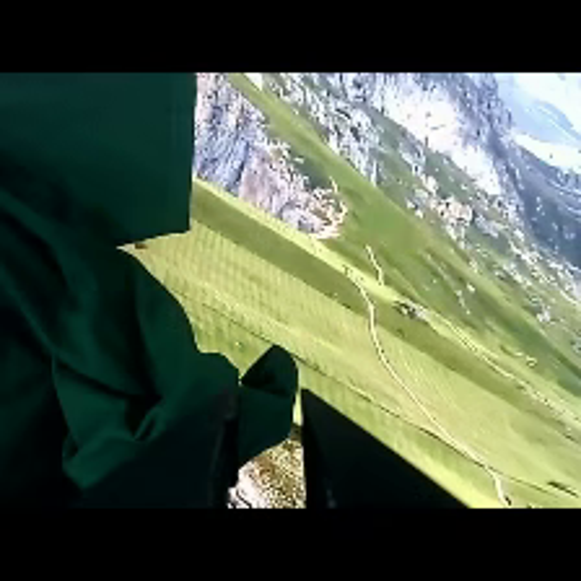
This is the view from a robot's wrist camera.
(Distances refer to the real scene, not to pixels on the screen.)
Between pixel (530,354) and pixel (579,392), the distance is 4.7 centimetres.
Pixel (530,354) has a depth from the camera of 46.7 centimetres.
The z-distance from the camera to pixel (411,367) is 48.0 centimetres.
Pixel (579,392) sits 46.3 centimetres from the camera.
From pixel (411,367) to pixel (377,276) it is 7.9 centimetres.
